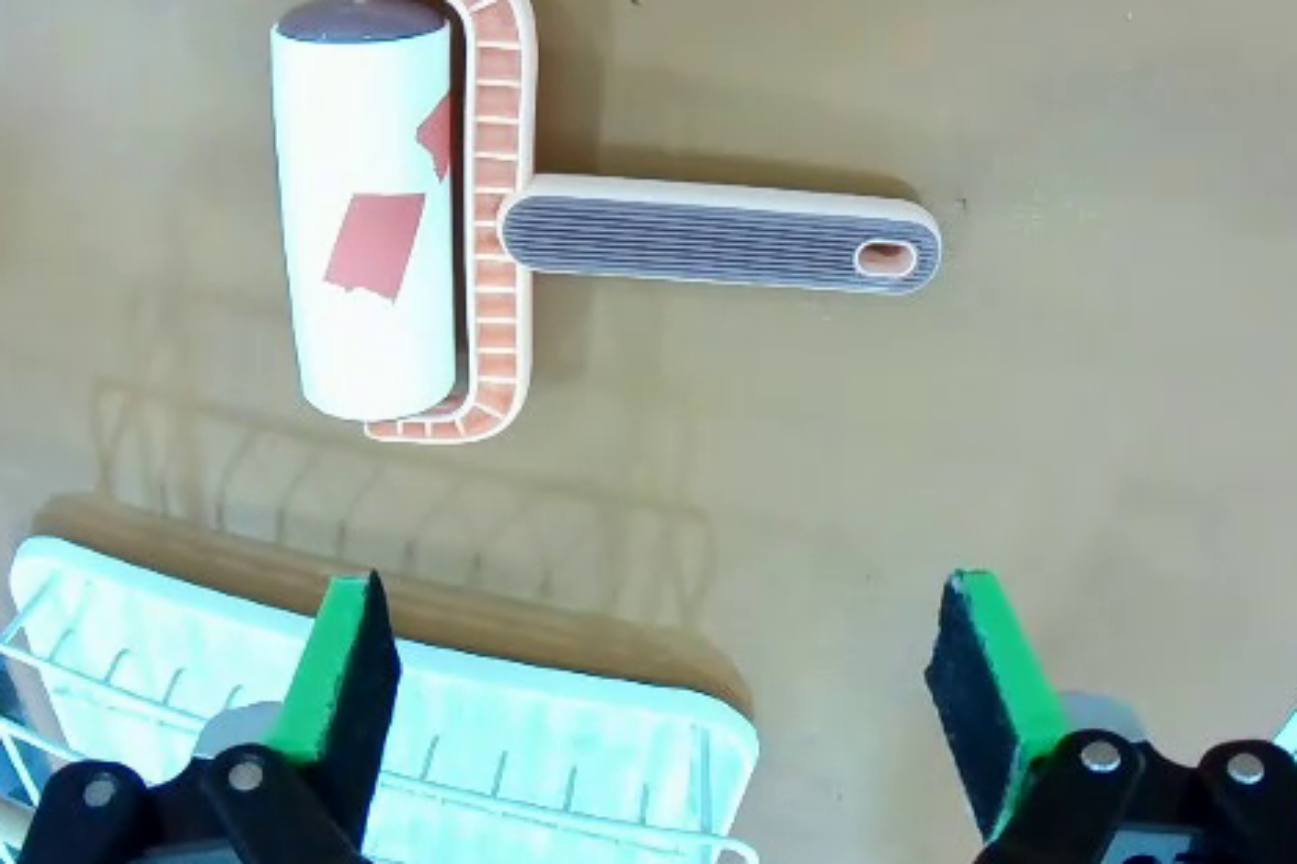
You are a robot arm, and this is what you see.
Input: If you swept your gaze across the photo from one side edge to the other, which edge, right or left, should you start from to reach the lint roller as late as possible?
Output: Right.
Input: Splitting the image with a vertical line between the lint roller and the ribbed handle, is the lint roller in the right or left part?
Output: Left.
